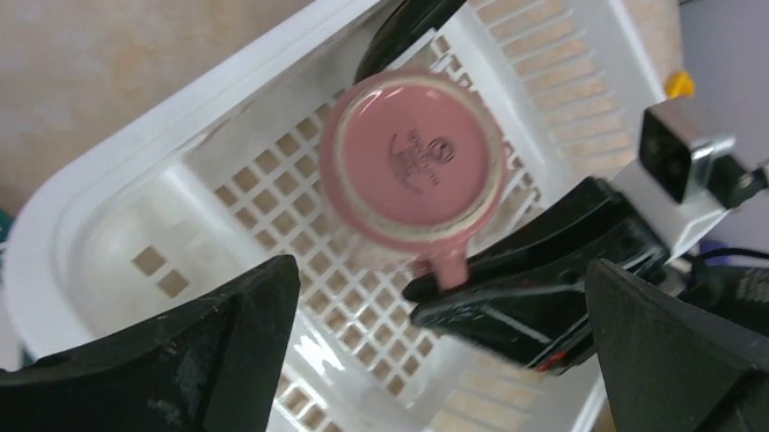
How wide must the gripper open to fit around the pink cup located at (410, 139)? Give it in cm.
8.4 centimeters.

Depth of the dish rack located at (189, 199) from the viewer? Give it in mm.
232 millimeters.

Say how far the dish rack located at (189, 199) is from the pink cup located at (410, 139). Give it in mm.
107 millimeters.

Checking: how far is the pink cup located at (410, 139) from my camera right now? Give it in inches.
8.8 inches.

